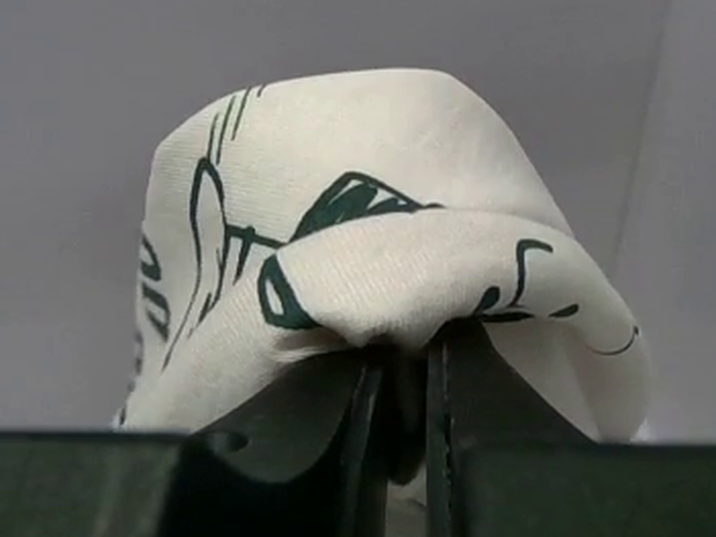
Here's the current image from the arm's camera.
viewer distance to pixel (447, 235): 12.1 cm.
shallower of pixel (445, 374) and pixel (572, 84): Pixel (445, 374).
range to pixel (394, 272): 11.4 cm.
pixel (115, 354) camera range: 46.3 cm.
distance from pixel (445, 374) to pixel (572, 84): 37.9 cm.
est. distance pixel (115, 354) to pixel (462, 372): 39.6 cm.
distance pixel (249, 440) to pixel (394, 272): 4.2 cm.
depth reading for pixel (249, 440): 7.7 cm.
